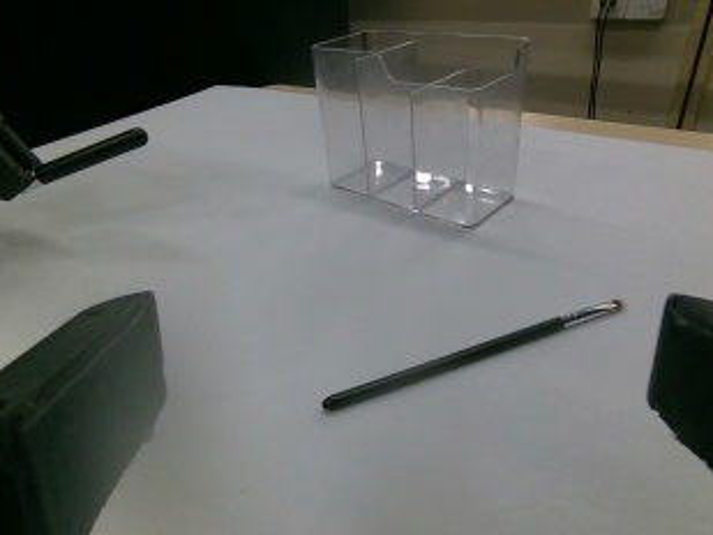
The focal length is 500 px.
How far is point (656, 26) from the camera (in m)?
1.233
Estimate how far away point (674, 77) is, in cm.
127.0
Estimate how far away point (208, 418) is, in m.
0.206
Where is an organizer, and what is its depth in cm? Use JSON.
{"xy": [418, 88], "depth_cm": 28.2}
